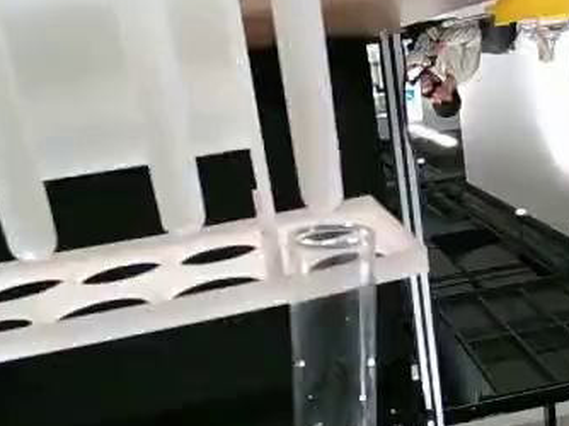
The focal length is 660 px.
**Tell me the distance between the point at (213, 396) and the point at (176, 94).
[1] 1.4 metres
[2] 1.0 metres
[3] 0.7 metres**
[1] 1.4 metres

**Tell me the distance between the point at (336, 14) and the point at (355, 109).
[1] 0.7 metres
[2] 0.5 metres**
[1] 0.7 metres

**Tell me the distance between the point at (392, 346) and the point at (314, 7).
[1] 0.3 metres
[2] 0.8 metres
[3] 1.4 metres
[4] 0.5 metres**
[3] 1.4 metres

